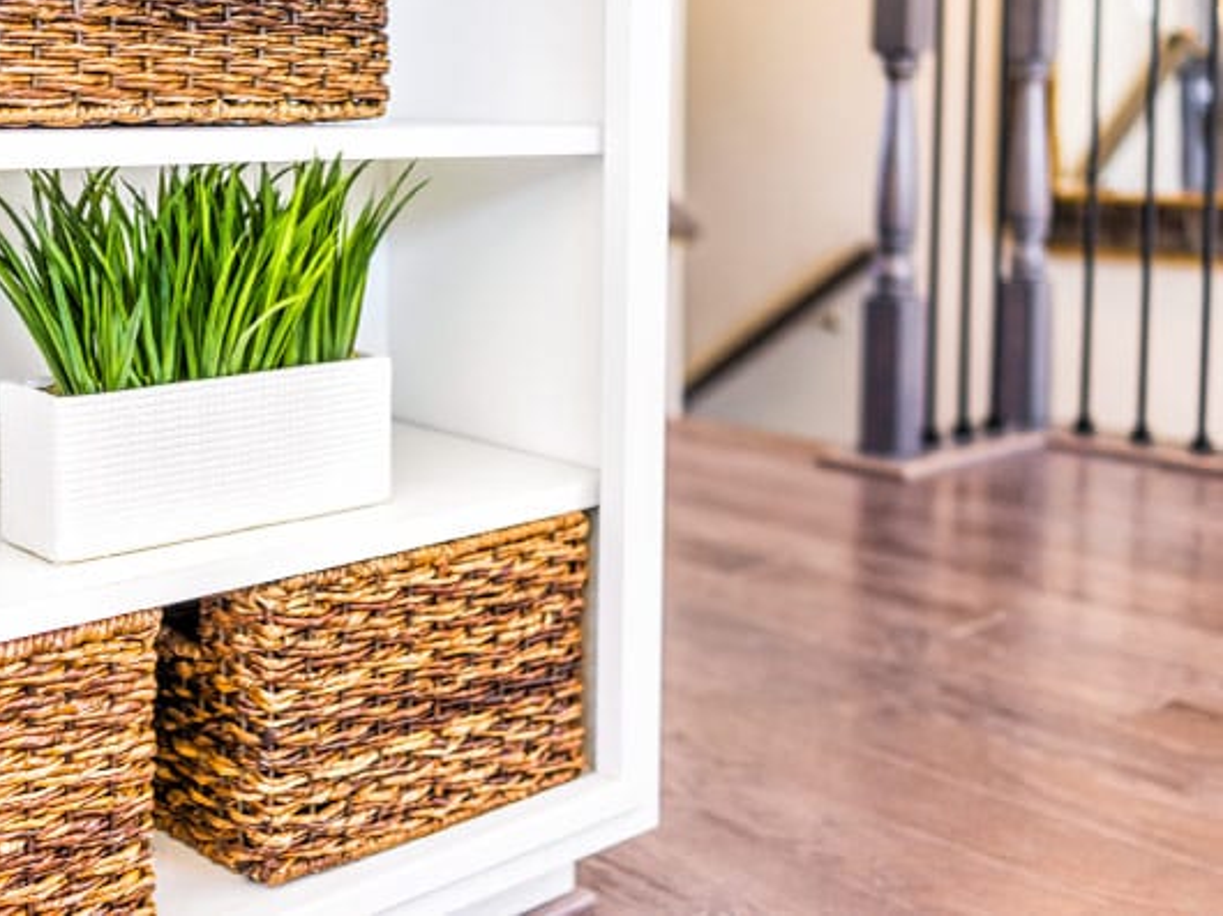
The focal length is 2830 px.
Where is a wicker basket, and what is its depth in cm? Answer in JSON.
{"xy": [26, 24], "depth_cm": 169.9}
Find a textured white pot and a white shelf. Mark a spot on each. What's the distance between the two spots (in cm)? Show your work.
Textured white pot: pixel (190, 455), depth ≈ 182.0 cm
White shelf: pixel (68, 148), depth ≈ 168.2 cm
Gap across the image ≈ 19.6 cm
Depth gap = 182.0 - 168.2 = 13.8 cm
Distance = sqrt(gap across the image^2 + depth gap^2) = sqrt(19.6^2 + 13.8^2) = 24.0 cm
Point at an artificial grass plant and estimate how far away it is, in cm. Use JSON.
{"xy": [185, 268], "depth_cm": 182.4}
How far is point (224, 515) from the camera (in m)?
1.833
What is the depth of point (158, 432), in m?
1.808
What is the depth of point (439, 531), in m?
1.894
